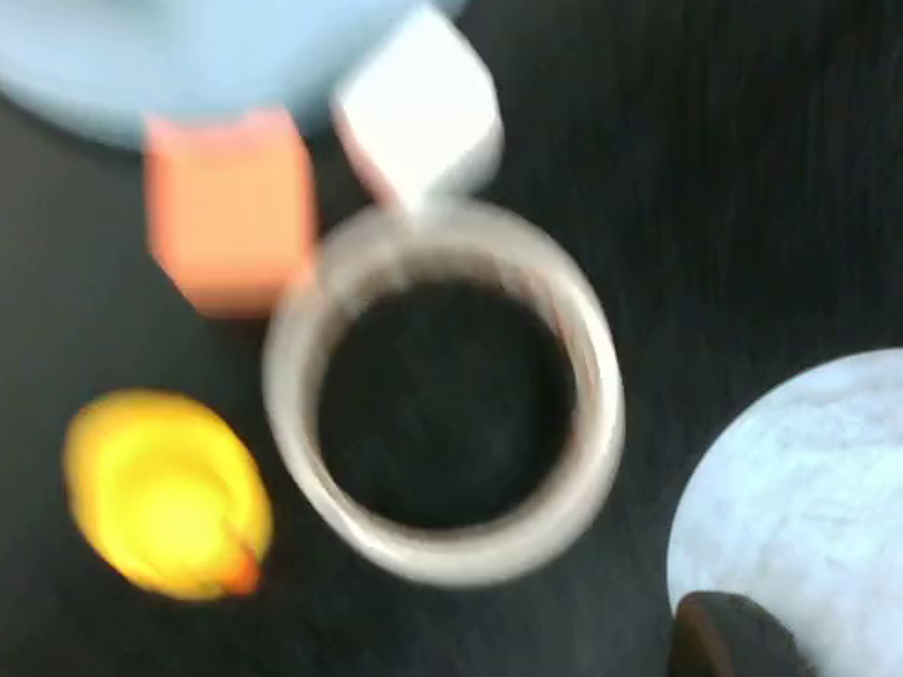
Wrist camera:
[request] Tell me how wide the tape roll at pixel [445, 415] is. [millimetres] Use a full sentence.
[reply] The real width of the tape roll at pixel [445, 415] is roughly 97 millimetres.
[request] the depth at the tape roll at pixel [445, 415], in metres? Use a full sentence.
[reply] The range from the camera to the tape roll at pixel [445, 415] is 0.320 metres.
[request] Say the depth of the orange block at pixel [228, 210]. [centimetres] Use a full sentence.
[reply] In this image, the depth of the orange block at pixel [228, 210] is roughly 30.0 centimetres.
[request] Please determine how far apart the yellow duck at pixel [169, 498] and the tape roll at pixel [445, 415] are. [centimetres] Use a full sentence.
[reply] The Euclidean distance from the yellow duck at pixel [169, 498] to the tape roll at pixel [445, 415] measures 8.1 centimetres.
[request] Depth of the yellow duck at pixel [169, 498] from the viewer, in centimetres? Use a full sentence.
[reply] In this image, the depth of the yellow duck at pixel [169, 498] is roughly 29.7 centimetres.
